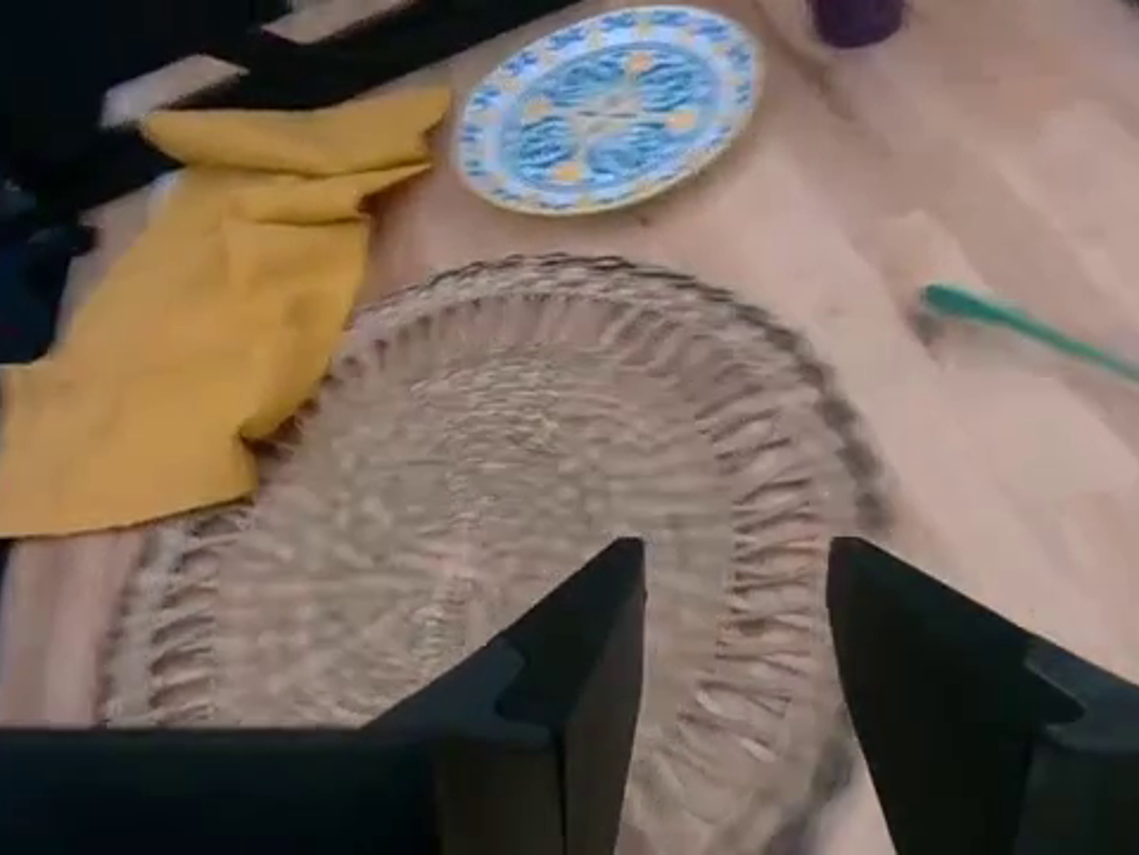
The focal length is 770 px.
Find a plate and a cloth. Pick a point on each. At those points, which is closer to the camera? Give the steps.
Plate: pixel (613, 108), depth ≈ 51.3 cm
Cloth: pixel (179, 369), depth ≈ 46.3 cm
Comparison: 46.3 < 51.3
Closer: cloth
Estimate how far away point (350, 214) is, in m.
0.492
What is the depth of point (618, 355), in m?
0.403
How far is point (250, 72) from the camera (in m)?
0.610
